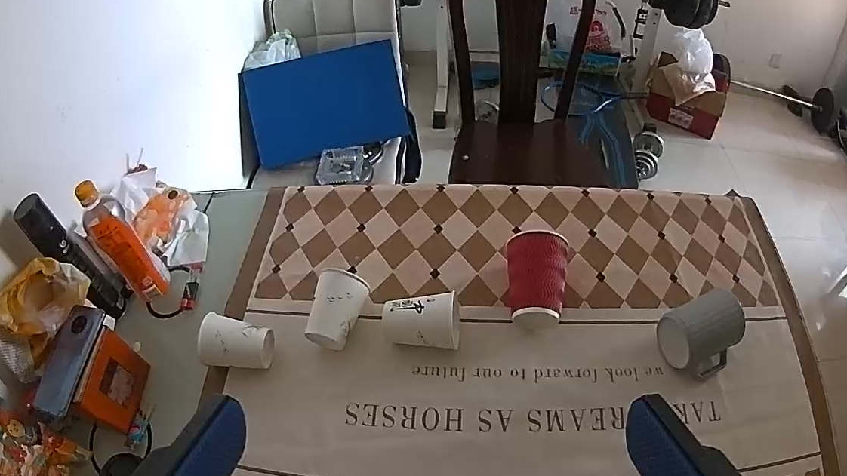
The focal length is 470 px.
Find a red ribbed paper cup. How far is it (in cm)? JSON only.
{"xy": [537, 277], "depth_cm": 57.5}
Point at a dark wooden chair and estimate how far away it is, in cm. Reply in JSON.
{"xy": [523, 89], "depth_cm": 132.0}
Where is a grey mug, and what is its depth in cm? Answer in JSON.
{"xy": [701, 330], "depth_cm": 50.0}
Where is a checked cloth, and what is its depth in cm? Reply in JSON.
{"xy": [503, 475], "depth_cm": 49.0}
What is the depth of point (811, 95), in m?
2.194
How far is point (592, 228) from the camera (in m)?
0.705
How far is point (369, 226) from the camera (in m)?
0.728
